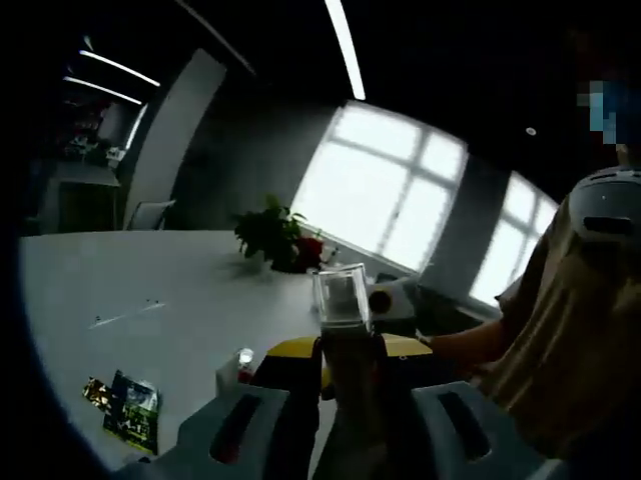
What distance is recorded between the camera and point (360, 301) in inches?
4.45

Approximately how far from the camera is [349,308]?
11.2 centimetres

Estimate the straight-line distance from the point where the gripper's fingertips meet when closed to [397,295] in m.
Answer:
0.132

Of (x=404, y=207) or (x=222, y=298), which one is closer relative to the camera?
(x=222, y=298)

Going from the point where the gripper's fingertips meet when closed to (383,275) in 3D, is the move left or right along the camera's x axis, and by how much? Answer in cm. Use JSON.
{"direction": "right", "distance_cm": 32.2}

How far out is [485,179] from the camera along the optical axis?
2.099 metres

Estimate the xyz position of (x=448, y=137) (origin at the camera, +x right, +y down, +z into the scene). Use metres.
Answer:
(1.342, -1.375, 2.173)

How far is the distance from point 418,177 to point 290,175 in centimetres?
150.7

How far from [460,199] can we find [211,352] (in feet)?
8.490

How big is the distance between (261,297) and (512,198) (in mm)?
2932

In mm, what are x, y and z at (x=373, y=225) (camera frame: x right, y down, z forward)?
(358, -240, 2383)

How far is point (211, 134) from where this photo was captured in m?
2.397

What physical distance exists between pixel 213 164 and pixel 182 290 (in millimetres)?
2595

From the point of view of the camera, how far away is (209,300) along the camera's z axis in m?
0.607

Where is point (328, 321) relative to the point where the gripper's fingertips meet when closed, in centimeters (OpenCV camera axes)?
(-0.5, -1.0, -1.4)

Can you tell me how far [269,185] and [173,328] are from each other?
2.293 meters

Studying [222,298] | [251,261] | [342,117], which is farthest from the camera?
[342,117]

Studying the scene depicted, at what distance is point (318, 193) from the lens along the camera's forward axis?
242.9cm

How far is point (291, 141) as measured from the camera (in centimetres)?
238.5

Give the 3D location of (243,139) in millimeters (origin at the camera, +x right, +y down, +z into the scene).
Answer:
(-1329, -1461, 2406)

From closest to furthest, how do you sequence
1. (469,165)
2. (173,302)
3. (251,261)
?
(173,302) < (251,261) < (469,165)

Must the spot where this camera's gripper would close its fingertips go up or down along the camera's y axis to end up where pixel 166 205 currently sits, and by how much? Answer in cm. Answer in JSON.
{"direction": "up", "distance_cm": 30.0}

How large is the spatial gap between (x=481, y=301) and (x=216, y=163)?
12.941 feet

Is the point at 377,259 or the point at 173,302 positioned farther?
the point at 377,259

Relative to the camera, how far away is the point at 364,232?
2.400 metres

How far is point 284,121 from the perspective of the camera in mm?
2374

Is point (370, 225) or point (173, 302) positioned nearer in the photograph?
point (173, 302)
